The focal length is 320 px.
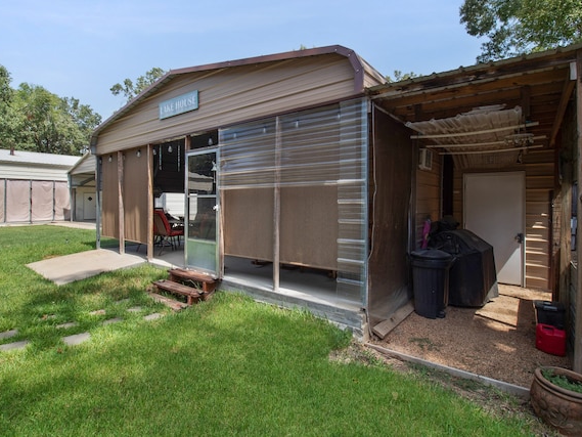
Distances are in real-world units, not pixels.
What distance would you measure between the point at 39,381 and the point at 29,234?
39.8 feet

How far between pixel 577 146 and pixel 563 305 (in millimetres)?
1833

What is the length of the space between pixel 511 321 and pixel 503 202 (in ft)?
8.56

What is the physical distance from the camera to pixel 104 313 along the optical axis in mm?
4084

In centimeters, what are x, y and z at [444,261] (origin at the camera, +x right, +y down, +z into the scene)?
(197, 55, 423)

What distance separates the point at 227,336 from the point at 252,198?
1.99m

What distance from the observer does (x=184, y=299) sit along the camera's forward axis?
4.76 meters

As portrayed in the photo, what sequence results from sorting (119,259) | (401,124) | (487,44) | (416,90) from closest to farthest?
(416,90)
(401,124)
(119,259)
(487,44)

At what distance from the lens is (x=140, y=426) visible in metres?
2.04

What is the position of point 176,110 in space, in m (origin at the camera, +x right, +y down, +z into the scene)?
(-2.06, -1.94, 5.71)

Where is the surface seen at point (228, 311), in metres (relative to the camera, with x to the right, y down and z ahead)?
(-0.81, 1.20, 4.13)

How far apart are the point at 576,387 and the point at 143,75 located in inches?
1530

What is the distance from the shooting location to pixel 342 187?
144 inches

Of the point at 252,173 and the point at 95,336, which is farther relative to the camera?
the point at 252,173

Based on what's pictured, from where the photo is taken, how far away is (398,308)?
14.2 feet

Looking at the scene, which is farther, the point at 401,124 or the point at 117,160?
the point at 117,160

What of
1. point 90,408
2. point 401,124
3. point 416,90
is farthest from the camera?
point 401,124

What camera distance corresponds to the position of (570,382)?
239 cm

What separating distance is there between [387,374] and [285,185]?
2437mm

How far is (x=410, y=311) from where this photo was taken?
4.40 metres

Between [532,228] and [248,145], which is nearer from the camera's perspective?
[248,145]

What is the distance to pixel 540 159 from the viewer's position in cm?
562

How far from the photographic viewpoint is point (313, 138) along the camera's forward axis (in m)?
3.95
